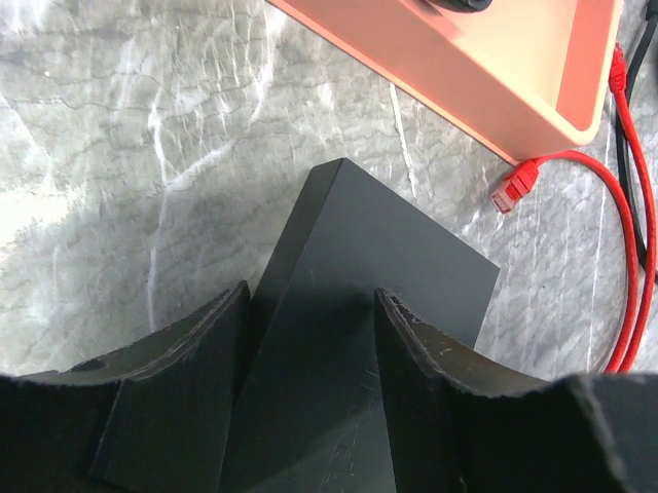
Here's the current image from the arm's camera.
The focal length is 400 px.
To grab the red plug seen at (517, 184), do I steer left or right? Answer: Right
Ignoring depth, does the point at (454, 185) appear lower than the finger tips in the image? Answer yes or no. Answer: No
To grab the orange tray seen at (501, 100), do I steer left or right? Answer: Right
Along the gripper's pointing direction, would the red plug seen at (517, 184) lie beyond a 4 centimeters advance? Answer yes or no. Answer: Yes
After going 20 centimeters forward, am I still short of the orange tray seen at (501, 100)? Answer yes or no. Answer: No
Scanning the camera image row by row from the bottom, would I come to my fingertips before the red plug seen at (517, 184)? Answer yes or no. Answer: Yes
